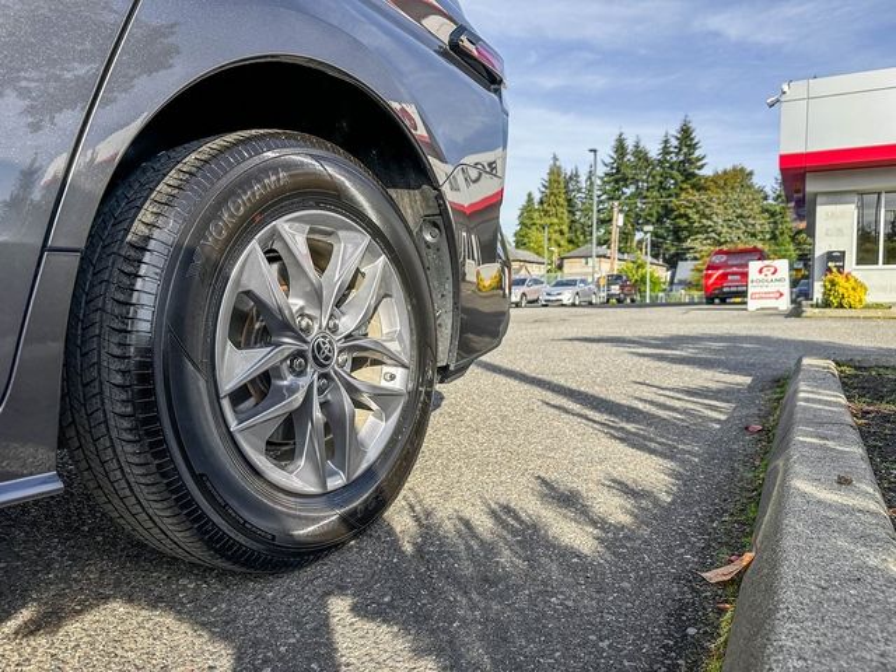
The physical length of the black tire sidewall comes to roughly 64 cm.
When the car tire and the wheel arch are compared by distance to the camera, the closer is the car tire.
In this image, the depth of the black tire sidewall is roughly 135 cm.
